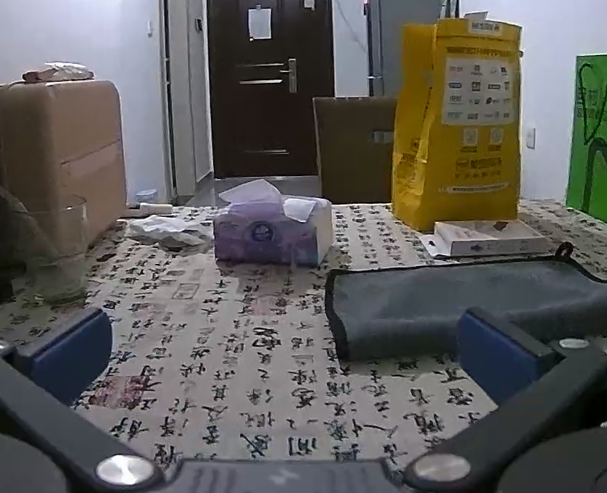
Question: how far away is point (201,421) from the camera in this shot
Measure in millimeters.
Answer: 363 mm

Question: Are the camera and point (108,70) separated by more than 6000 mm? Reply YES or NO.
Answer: NO

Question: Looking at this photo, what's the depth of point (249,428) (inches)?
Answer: 14.0 in

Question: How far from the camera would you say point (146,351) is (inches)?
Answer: 18.1 in

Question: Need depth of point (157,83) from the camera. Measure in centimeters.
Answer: 350.9 cm

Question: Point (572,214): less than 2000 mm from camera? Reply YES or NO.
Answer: YES

